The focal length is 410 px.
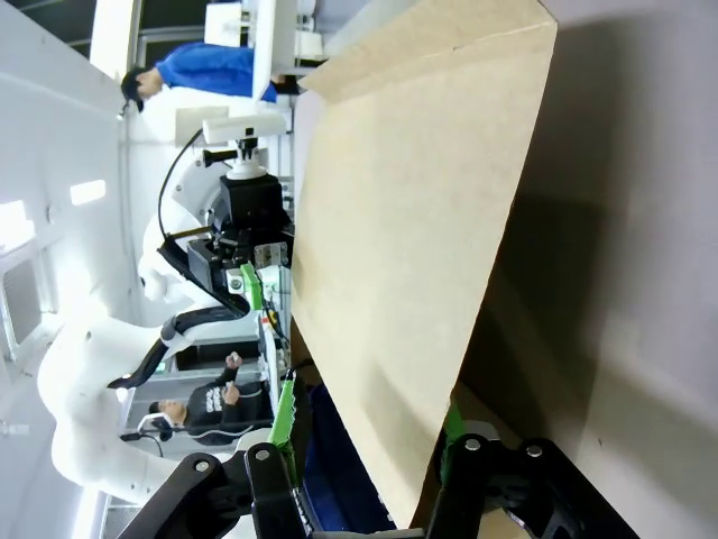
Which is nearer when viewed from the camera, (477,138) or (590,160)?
(477,138)

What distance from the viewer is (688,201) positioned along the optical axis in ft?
0.34

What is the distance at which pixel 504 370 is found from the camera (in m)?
0.21

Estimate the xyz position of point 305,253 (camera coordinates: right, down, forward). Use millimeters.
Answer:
(-39, -19, 295)

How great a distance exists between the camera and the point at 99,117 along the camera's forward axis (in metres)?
3.73

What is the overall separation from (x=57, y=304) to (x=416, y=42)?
3677mm

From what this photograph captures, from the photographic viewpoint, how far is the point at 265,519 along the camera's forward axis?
9.0 centimetres

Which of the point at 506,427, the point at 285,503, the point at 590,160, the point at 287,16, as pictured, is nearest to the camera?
the point at 285,503

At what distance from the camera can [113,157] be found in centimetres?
439.6

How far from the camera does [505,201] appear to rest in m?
0.10

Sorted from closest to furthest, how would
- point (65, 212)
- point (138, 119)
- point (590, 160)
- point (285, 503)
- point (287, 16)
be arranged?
point (285, 503), point (590, 160), point (287, 16), point (65, 212), point (138, 119)

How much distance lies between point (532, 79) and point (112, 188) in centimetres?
547.4

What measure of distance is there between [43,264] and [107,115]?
246.5 cm

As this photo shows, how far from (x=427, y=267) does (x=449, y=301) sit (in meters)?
0.02

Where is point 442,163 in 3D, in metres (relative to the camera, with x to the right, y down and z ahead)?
(0.028, -0.039, 0.134)

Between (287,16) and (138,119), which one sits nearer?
(287,16)

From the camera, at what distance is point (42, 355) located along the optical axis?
7.751 feet

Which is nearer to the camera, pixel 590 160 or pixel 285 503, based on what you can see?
pixel 285 503

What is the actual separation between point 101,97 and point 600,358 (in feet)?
17.00

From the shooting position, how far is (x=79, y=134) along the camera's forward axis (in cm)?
320.6

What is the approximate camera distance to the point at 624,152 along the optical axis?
128 mm

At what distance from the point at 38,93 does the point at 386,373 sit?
359.5cm

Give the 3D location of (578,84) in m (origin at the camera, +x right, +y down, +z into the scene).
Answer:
(0.094, -0.083, 0.144)
